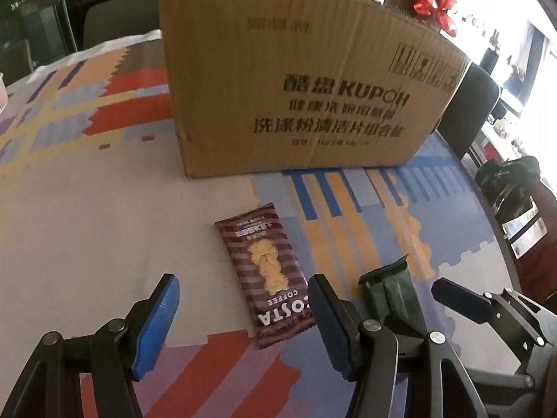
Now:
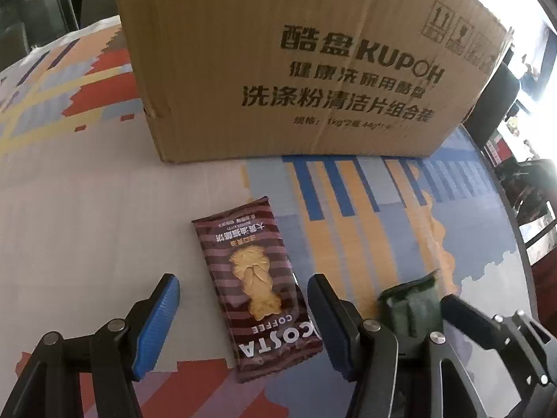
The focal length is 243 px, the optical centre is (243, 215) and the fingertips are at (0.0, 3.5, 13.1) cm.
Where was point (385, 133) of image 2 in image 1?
[365, 148]
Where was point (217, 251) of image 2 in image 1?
[237, 244]
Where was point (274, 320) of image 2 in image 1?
[284, 294]
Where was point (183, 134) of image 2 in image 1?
[206, 155]
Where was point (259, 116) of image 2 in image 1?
[266, 140]
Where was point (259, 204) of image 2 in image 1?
[267, 208]
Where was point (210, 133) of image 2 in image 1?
[228, 153]
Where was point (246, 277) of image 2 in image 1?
[261, 262]
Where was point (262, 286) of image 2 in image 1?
[273, 268]
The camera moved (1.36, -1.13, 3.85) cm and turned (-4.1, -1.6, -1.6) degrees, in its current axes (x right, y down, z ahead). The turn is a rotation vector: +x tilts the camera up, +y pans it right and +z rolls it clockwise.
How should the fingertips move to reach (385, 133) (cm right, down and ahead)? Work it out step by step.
Match in image 1: (365, 148)
Lens distortion: too large to triangulate
Depth by eye ≈ 14.1 cm
Right of the camera ≈ 9.9 cm
Down from the camera ≈ -5.7 cm
Offset = (right, down, depth) − fingertips = (9.9, -5.7, 14.1) − (0.0, 3.5, 13.1) = (9.9, -9.2, 1.0) cm
Would the fingertips close on that exact spot? no
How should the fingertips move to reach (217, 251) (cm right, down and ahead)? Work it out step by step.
Match in image 1: (237, 244)
Lens distortion: small
Corrected for the turn = (237, 244) rotated by (4.1, 1.6, 1.6) degrees = (243, 226)
Parallax in x = 243 − 217 = 26 px
Pixels from centre = 243 − 243 = 0 px
Depth = (focal length × move right − pixels from centre × move ahead) / parallax = (243 × 1.36 − 0 × 3.85) / 26 = (330.48 − 0) / 26 = 330.48 / 26 = 12.7 cm
Right of the camera = (x − centre x) × depth / focal length = (217 − 243) × 12.7 / 243 = -1.4 cm
Down from the camera = (y − centre y) × depth / focal length = (251 − 215) × 12.7 / 243 = 1.9 cm
Offset = (right, down, depth) − fingertips = (-1.4, 1.9, 12.7) − (0.0, 3.5, 13.1) = (-1.4, -1.6, -0.4) cm
Would the fingertips close on that exact spot? maybe
